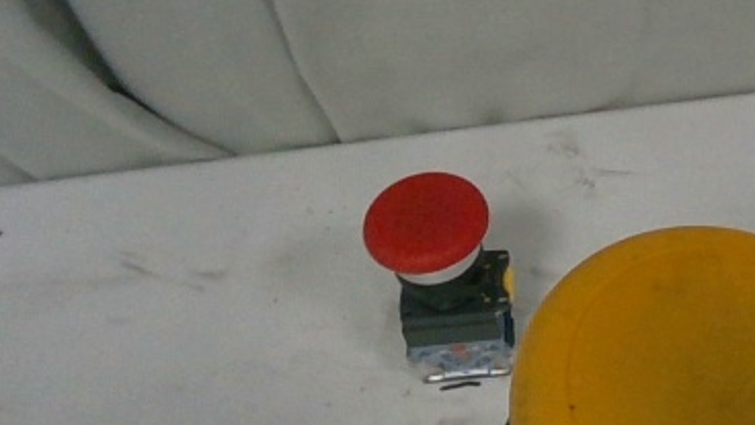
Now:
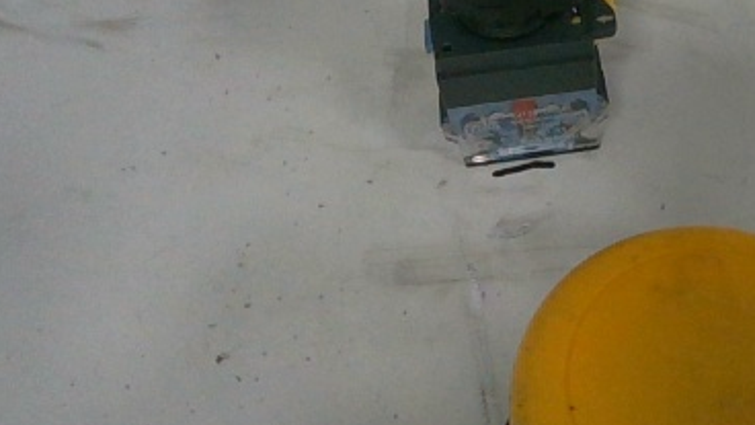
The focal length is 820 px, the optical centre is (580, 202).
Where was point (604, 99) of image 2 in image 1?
[510, 343]
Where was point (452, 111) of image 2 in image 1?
[413, 349]
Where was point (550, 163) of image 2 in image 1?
[478, 382]
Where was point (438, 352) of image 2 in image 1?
out of view
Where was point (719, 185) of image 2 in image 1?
hidden
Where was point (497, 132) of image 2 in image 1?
[442, 362]
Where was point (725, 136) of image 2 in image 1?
hidden
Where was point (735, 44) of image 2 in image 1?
hidden
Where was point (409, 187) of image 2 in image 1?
[386, 395]
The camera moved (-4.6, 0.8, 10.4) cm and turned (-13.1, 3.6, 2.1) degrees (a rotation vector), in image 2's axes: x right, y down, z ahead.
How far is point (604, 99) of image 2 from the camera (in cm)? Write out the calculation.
In image 1: (510, 343)
Lens distortion: small
With the camera's turn undone = (510, 343) rotated by (13.1, -3.6, -2.1) degrees = (461, 158)
Parallax in x = 461 − 604 = -143 px
Pixels from centre = 461 − 580 = -119 px
Depth = (focal length × move right − pixels from centre × move ahead) / parallax = (820 × (-4.6) − (-119) × 10.4) / (-143) = (-3772 − (-1237.6)) / (-143) = -2534.4 / (-143) = 17.7 cm
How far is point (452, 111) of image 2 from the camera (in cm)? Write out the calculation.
In image 1: (413, 349)
Lens distortion: small
With the camera's turn undone = (413, 349) rotated by (13.1, -3.6, -2.1) degrees = (363, 168)
Parallax in x = 363 − 452 = -89 px
Pixels from centre = 363 − 580 = -217 px
Depth = (focal length × move right − pixels from centre × move ahead) / parallax = (820 × (-4.6) − (-217) × 10.4) / (-89) = (-3772 − (-2256.8)) / (-89) = -1515.2 / (-89) = 17.0 cm
